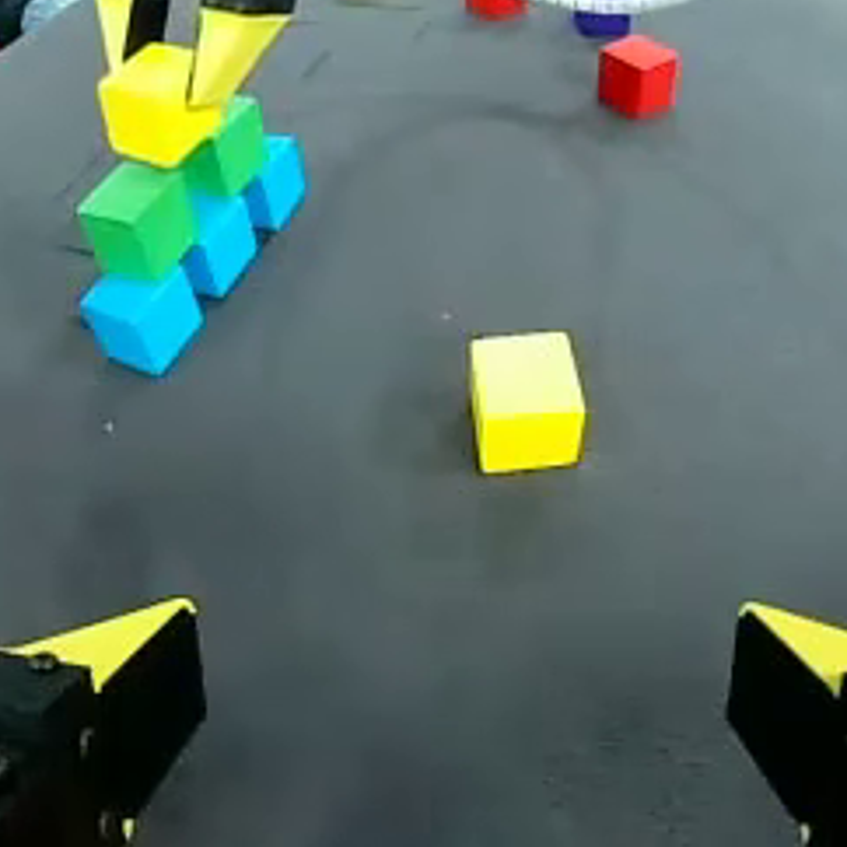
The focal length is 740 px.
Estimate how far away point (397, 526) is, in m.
0.22
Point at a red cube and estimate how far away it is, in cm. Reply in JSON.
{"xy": [635, 64], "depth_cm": 34.2}
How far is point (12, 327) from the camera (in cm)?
27.6
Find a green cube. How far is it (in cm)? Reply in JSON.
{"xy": [138, 222], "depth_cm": 22.8}
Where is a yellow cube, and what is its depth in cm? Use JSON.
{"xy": [526, 400], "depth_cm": 21.0}
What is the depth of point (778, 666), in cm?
9.5
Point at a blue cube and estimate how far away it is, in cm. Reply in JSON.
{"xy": [138, 320], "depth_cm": 23.8}
